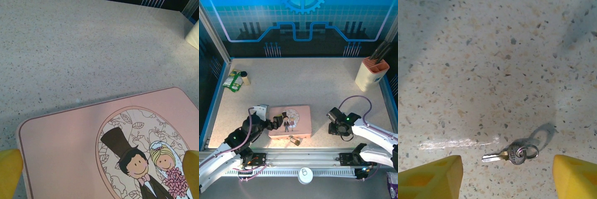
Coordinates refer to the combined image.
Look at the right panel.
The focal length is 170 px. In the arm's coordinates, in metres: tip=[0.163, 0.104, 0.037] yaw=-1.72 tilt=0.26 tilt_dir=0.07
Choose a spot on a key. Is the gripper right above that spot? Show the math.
Key: at (510, 154)
Where the gripper would land: (509, 141)
Error right in the picture ≈ 0.000 m
Error up in the picture ≈ -0.010 m
Picture right, in the arm's axes = (cos(yaw), sin(yaw)) = (cos(-1.72), sin(-1.72)) = (-0.149, -0.989)
Picture up, in the arm's axes = (-sin(yaw), cos(yaw)) = (0.989, -0.149)
Move = error right · picture right + error up · picture up = 0.000 · (-0.149, -0.989) + (-0.010) · (0.989, -0.149) = (-0.010, 0.001) m
Goal = tip + move = (0.163, 0.104) + (-0.010, 0.001) = (0.153, 0.105) m
Length of the move = √((-0.010)² + 0.001²) = 0.010 m
Lined up (within 0.02 m)? 0.010 < 0.02, so yes
